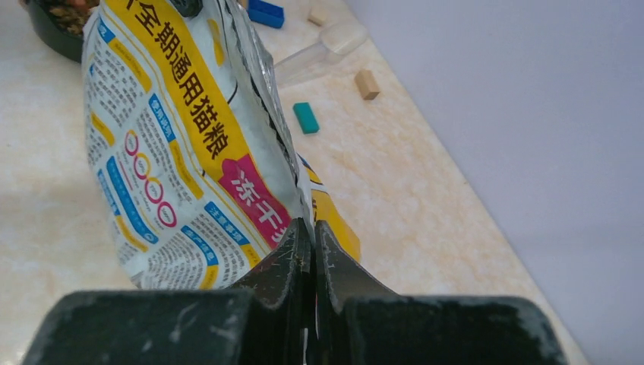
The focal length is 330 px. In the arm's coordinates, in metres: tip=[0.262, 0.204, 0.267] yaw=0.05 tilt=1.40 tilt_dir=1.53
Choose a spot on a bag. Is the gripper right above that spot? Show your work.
Bag: at (163, 144)
Spot straight below the gripper: (205, 308)
Error right in the image ≈ -0.072 m
Error up in the image ≈ 0.065 m
Image right, in the arm's axes = (cos(yaw), sin(yaw)) = (cos(0.05), sin(0.05)) = (0.999, 0.050)
Image up, in the arm's axes = (-sin(yaw), cos(yaw)) = (-0.050, 0.999)
Move = error right × image right + error up × image up = -0.072 × (0.999, 0.050) + 0.065 × (-0.050, 0.999) = (-0.075, 0.061) m
Target = tip + move = (0.262, 0.204) + (-0.075, 0.061) = (0.187, 0.265) m
Length of the move = √((-0.075)² + 0.061²) = 0.097 m
Lined up (within 0.02 m)? 0.097 ≥ 0.02, so no
